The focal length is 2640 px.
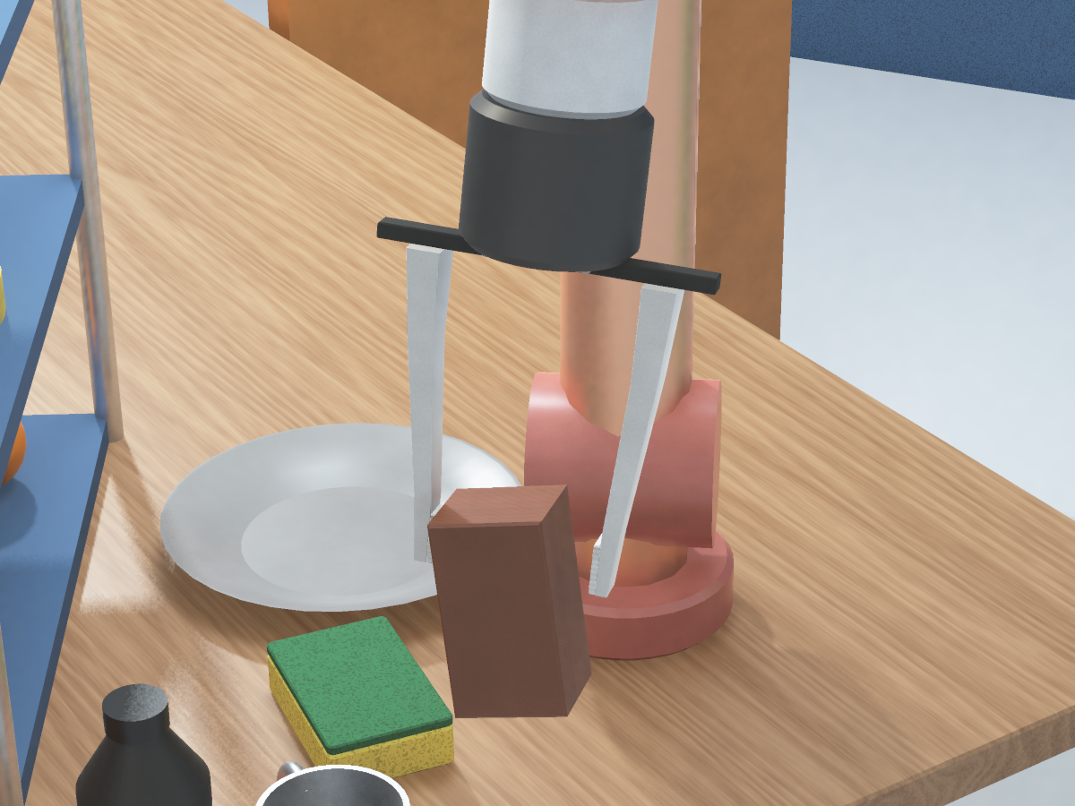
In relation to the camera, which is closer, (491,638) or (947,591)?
(491,638)

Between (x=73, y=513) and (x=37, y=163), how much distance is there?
0.596 m

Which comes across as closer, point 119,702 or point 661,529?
point 119,702

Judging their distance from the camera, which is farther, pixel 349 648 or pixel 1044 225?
pixel 1044 225

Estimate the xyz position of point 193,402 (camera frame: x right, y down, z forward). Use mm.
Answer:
(-231, 0, 1775)

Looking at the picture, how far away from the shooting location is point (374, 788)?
4.210 ft

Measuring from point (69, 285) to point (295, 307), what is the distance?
0.174m

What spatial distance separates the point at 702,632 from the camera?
1.504m

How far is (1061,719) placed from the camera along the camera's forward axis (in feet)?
4.756

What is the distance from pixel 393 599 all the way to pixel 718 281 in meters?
0.648

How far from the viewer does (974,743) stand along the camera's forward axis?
4.671 ft

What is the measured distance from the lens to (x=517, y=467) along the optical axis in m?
1.693

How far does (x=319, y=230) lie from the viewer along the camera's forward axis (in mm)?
2015

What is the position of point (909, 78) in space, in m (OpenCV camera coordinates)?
(0.592, -0.516, 4.205)

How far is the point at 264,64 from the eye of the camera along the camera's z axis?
2.323m

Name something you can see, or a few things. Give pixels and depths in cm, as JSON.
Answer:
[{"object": "sponge", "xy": [361, 699], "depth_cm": 141.3}, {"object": "plate", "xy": [315, 517], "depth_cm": 163.3}]

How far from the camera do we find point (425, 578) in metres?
1.564

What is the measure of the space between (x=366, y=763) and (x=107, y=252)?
2.321ft
